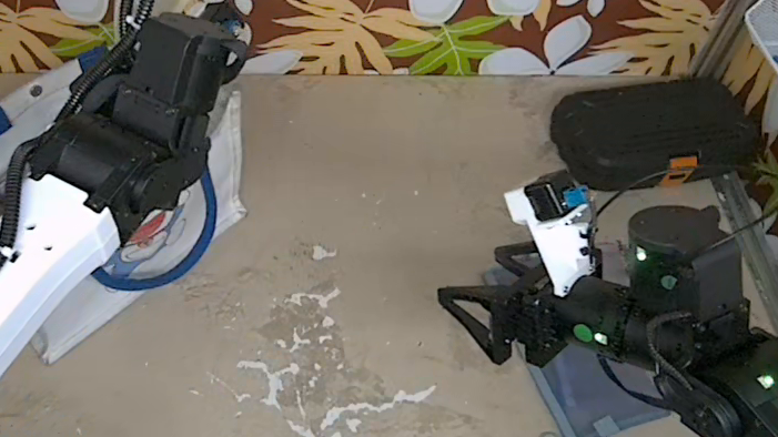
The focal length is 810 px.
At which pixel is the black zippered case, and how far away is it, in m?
(664, 150), 1.076 m
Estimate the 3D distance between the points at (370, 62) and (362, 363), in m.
0.494
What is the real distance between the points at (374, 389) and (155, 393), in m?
0.249
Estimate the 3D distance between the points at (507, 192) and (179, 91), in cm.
28.0
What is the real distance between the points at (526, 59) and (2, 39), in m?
0.796
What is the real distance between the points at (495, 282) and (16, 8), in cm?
81.9
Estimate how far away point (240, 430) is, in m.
0.899
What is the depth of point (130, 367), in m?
0.956
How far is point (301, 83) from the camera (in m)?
1.245
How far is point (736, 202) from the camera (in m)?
1.150
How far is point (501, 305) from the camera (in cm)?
63.4
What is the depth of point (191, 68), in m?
0.570
